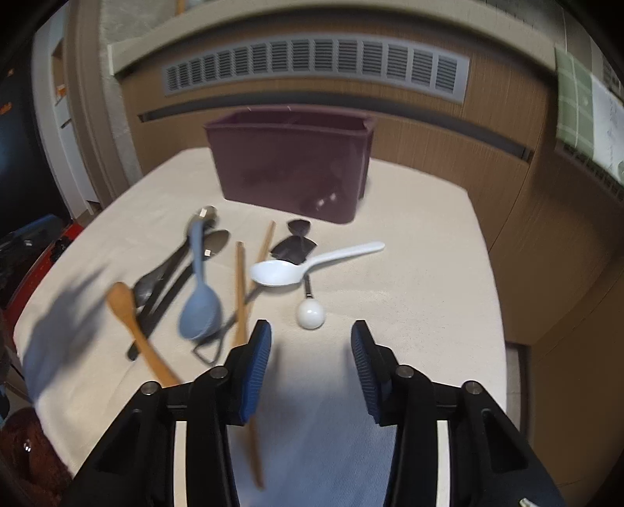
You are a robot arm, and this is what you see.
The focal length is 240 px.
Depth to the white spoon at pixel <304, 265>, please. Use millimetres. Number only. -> 205
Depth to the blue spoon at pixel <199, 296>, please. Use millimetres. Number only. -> 183
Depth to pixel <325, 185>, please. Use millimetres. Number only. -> 228
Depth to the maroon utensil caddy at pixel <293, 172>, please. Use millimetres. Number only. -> 229
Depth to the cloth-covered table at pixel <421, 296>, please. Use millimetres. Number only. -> 192
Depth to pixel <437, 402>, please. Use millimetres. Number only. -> 65
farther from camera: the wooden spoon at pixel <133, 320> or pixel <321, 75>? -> pixel <321, 75>
